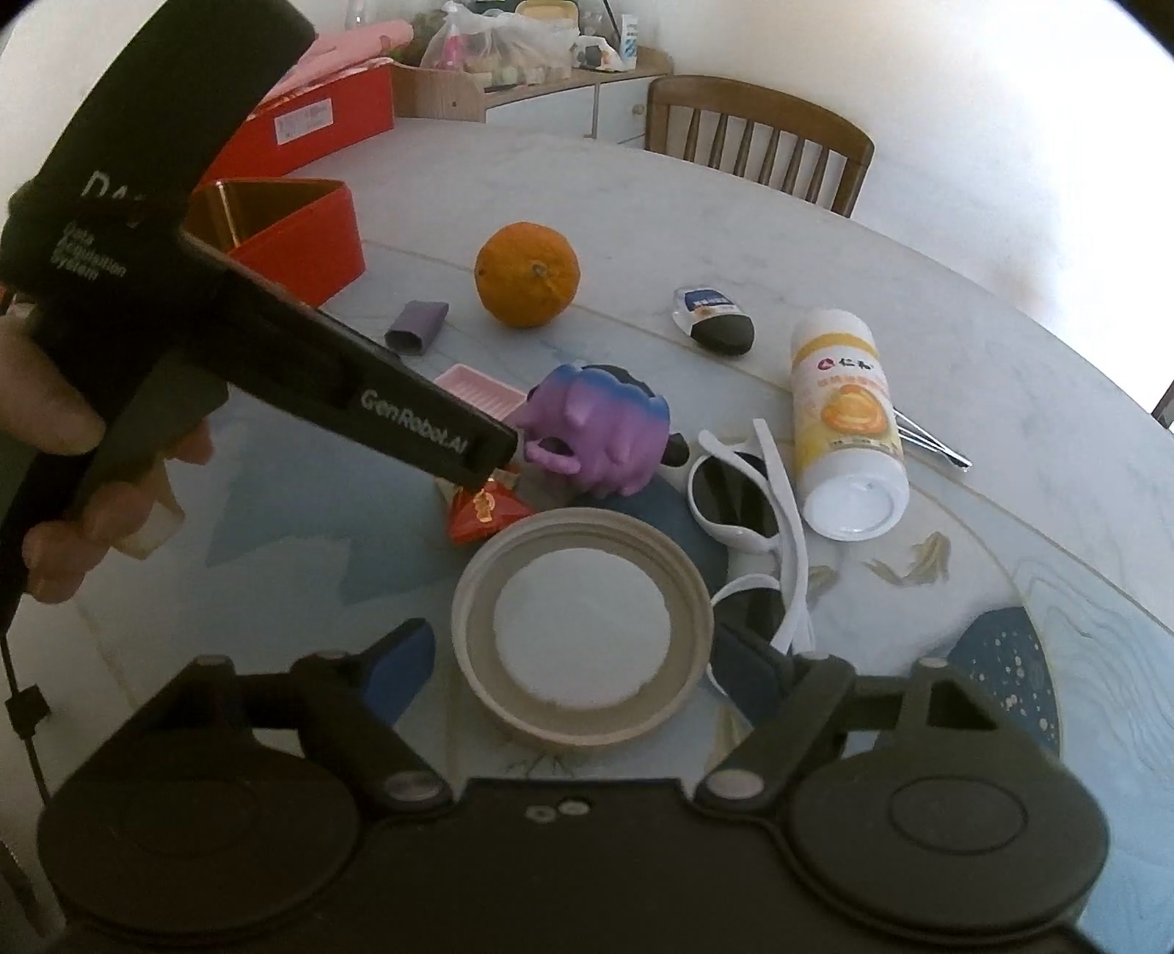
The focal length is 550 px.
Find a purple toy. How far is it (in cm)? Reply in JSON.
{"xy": [596, 428], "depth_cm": 17.6}
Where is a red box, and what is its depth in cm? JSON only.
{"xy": [344, 111], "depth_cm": 47.6}
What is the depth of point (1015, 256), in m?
0.735
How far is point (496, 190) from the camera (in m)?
0.400
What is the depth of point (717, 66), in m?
0.820
